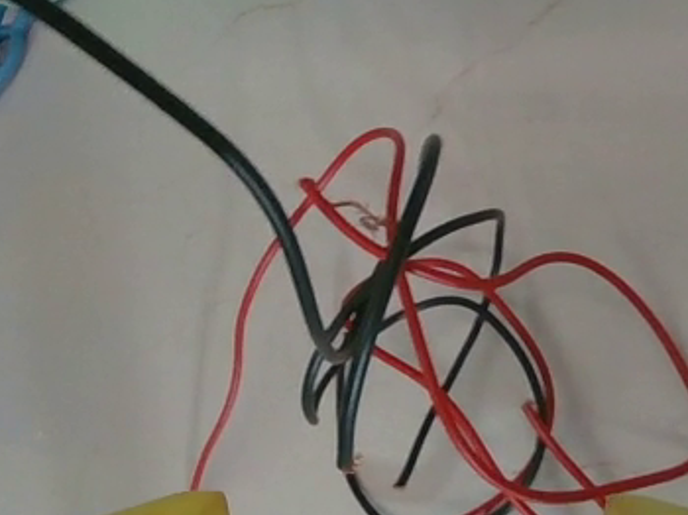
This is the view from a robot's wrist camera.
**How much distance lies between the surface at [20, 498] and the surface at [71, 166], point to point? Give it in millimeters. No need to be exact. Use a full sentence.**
Going straight from the surface at [20, 498] to the surface at [71, 166] covers 192 mm.

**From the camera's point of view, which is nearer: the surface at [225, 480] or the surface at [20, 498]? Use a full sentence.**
Out of the surface at [225, 480] and the surface at [20, 498], closest to the camera is the surface at [225, 480].

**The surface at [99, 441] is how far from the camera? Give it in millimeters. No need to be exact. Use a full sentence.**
From where the picture was taken, the surface at [99, 441] is about 380 mm away.

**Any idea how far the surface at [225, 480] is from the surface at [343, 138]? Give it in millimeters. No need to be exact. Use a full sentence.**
distance from the surface at [225, 480] to the surface at [343, 138] is roughly 155 mm

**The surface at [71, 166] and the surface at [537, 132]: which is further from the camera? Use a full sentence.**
For the surface at [71, 166] versus the surface at [537, 132], the deeper object is the surface at [71, 166].

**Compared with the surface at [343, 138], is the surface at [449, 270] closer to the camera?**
Yes.

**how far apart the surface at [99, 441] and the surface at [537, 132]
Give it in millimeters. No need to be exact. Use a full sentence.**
Measured point to point, the surface at [99, 441] and the surface at [537, 132] are 251 mm apart.

